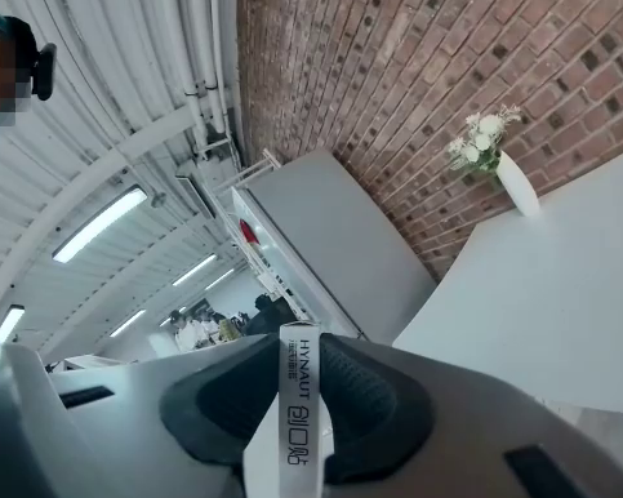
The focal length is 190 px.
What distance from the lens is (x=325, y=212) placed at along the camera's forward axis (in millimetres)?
887

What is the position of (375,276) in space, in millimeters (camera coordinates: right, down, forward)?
(295, 127, 870)

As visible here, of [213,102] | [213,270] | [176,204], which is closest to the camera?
[213,102]

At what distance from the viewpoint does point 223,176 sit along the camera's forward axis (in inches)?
89.23

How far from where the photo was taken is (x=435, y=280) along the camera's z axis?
1039 millimetres

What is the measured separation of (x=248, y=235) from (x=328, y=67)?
923 millimetres

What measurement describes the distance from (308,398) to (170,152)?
254.6 centimetres

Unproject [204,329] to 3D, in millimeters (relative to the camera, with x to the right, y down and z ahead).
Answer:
(-1477, 1137, 2392)

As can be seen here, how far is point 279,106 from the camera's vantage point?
1137mm

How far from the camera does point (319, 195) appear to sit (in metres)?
0.900

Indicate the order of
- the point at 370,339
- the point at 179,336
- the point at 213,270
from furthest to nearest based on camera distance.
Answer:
the point at 213,270 → the point at 179,336 → the point at 370,339

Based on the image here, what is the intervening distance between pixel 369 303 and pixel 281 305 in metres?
1.056

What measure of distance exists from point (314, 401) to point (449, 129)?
817 millimetres

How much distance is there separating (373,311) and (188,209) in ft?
10.514

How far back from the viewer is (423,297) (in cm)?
91.1

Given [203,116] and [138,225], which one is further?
[138,225]

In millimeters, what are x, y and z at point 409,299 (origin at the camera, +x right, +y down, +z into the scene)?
(476, 248, 887)

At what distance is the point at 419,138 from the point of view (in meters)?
0.643

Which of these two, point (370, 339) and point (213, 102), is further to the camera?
point (213, 102)

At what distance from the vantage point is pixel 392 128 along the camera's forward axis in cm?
70.2

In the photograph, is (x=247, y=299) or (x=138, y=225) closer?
(x=138, y=225)

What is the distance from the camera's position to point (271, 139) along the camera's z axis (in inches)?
58.86

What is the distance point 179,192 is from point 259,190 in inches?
90.87
